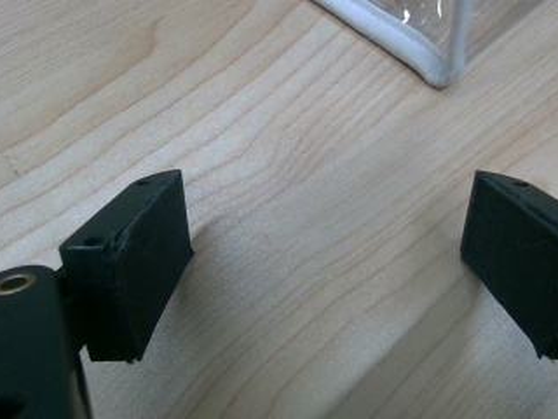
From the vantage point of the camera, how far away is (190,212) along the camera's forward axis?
112 millimetres

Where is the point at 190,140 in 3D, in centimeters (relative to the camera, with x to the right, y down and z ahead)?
(-2.8, -2.2, 12.2)

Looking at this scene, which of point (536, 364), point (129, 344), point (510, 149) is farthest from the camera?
point (510, 149)

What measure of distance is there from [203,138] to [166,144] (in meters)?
0.012

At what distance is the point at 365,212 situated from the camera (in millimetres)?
110

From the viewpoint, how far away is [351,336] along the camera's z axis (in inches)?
3.79

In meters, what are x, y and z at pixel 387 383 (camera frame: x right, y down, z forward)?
(0.027, 0.043, 0.091)

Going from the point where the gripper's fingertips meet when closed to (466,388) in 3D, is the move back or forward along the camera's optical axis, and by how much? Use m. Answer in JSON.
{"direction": "back", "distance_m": 0.017}

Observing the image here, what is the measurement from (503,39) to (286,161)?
97 millimetres

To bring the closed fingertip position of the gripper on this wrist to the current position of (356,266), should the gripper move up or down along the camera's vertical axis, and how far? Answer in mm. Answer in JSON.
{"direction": "down", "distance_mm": 20}

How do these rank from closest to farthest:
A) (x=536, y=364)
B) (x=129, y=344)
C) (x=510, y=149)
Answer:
(x=129, y=344)
(x=536, y=364)
(x=510, y=149)

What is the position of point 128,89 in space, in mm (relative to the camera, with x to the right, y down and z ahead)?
(-51, -40, 131)

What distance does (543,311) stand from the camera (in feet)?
0.212

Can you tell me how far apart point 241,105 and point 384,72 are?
52mm

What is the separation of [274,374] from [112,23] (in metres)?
0.136

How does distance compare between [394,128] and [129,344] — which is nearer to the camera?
[129,344]

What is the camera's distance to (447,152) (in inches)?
4.62

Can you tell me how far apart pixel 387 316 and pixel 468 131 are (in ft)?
0.220

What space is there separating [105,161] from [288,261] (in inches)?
2.56

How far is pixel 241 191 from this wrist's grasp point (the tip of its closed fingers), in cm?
2.4

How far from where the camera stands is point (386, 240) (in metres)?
0.106

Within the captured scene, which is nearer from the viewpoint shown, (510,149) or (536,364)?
(536,364)

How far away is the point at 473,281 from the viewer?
100 mm

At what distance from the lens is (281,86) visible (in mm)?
130

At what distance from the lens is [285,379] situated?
0.305 feet

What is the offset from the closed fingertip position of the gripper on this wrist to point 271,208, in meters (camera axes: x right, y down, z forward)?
(-0.014, 0.004, 0.004)
